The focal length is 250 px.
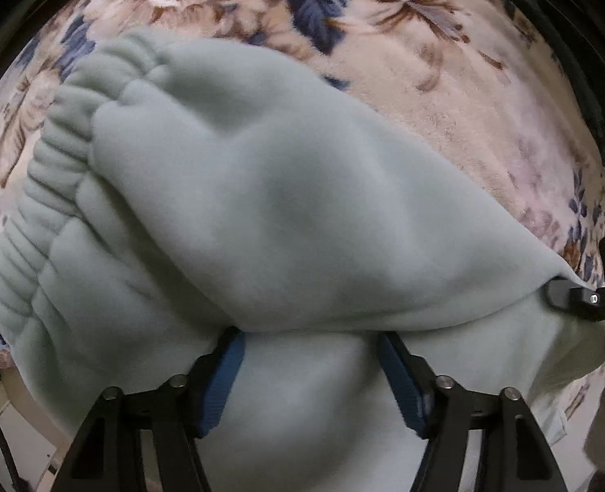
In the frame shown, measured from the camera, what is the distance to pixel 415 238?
0.276ft

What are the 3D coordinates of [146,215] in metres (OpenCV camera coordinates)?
(-0.056, -0.012, 0.076)

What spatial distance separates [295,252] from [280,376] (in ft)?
0.197

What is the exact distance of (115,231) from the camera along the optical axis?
0.083 m

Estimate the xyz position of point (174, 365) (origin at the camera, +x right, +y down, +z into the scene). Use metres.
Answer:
(-0.059, 0.053, 0.091)

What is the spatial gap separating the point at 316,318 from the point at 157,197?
7.4 centimetres

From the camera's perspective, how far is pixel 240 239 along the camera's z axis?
0.081m

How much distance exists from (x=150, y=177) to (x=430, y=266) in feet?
0.355

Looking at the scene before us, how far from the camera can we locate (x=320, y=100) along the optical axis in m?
0.078

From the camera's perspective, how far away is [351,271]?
0.082m

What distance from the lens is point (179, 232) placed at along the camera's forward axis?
0.077 meters

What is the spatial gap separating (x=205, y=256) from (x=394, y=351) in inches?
3.18

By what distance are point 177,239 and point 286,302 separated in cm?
4.4

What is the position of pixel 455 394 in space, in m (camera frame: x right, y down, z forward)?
(0.050, 0.047, 0.058)

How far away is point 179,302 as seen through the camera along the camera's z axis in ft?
0.307

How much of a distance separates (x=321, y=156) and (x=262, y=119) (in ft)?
0.087

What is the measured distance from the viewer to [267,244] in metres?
0.082

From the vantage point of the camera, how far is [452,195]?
84mm
